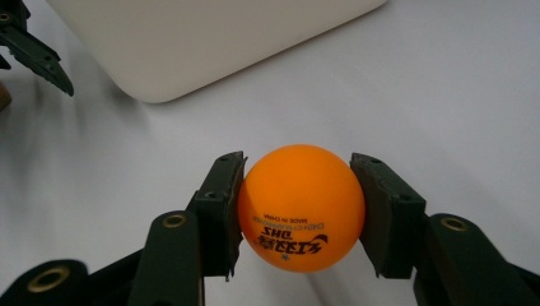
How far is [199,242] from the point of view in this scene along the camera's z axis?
0.198ft

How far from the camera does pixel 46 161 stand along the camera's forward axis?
197 mm

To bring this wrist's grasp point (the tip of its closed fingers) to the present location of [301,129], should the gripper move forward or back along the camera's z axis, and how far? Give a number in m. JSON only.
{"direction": "forward", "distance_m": 0.072}

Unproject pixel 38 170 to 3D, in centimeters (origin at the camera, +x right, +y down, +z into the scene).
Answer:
(-16.2, 1.2, 19.3)

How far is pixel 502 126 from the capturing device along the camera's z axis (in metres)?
0.166

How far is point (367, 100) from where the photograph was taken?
190 millimetres

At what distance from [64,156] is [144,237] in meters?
0.098

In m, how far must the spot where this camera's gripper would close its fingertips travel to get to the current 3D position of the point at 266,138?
0.074

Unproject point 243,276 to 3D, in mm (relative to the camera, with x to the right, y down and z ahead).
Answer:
(-13, 62, 139)

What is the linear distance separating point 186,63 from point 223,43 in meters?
0.028

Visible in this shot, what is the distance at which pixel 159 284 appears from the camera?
0.158 ft

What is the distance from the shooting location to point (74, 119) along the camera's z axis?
0.216 m

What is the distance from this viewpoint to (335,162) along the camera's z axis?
79mm

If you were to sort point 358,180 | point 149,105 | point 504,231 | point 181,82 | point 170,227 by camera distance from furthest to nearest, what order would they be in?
point 149,105 → point 181,82 → point 504,231 → point 358,180 → point 170,227

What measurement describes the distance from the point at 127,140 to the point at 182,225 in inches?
6.21

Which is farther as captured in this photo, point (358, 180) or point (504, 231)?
point (504, 231)

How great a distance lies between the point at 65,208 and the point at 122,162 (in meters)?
0.043

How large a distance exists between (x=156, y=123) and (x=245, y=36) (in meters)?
0.090

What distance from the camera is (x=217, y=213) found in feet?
0.228

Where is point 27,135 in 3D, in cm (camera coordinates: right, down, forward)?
(-18.7, -1.3, 21.3)

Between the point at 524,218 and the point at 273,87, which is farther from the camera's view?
the point at 273,87

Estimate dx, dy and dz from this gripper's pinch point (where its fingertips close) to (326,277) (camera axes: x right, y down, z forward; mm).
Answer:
(19, 54, 22)

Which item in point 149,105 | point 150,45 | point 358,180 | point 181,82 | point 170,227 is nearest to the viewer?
point 170,227

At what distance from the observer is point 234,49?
0.191 meters

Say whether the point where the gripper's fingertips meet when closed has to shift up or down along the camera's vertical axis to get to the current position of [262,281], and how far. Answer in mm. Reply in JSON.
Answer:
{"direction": "down", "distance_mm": 57}

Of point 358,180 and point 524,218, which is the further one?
point 524,218

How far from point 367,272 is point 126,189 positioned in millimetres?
149
